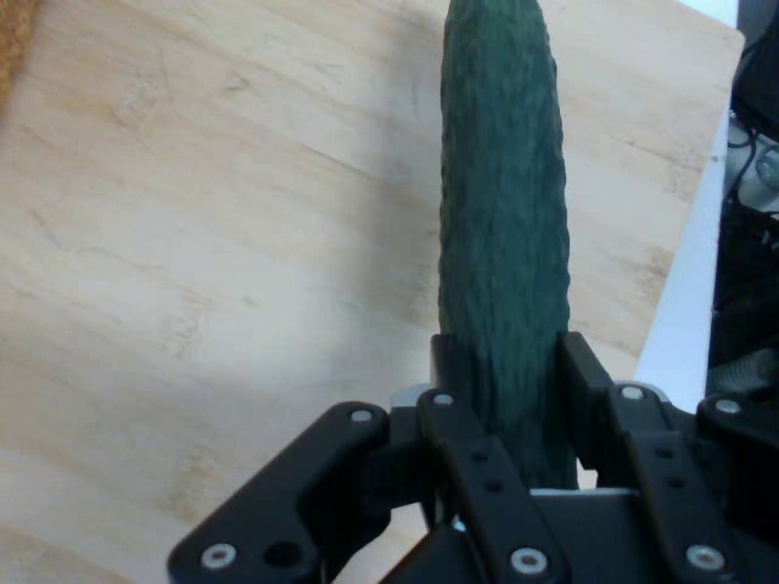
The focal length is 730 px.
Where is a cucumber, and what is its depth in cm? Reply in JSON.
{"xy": [504, 230], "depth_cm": 19.6}
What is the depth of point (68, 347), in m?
0.265
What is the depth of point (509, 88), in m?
0.210
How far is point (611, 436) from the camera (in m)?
0.140
